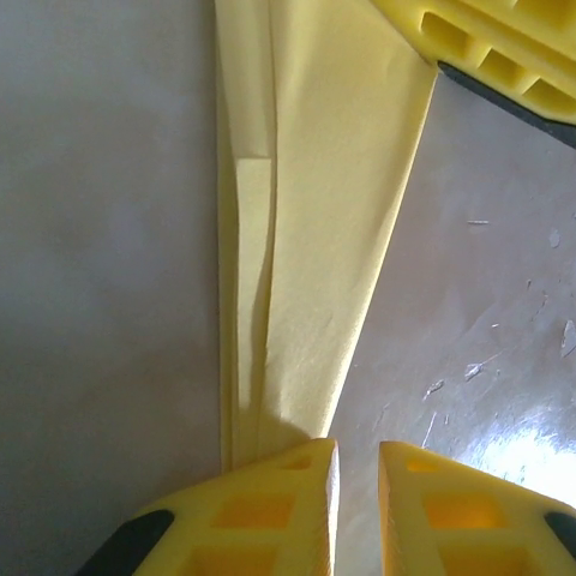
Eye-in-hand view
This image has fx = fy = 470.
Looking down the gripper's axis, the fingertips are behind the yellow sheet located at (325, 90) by 0.02 m.
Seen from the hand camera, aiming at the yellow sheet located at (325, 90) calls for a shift up.
